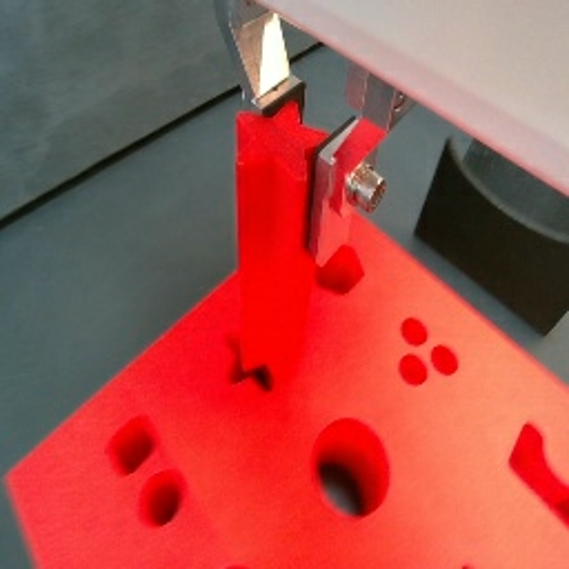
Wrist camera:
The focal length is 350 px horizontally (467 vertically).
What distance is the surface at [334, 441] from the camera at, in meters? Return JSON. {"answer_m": 0.19}
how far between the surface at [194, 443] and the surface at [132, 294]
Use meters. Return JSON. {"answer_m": 0.13}
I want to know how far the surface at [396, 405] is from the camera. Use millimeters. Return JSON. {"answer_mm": 179}
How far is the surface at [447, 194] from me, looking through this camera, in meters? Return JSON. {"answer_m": 0.27}
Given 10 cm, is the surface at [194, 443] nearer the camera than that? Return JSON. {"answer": false}
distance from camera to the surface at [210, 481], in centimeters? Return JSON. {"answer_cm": 16}
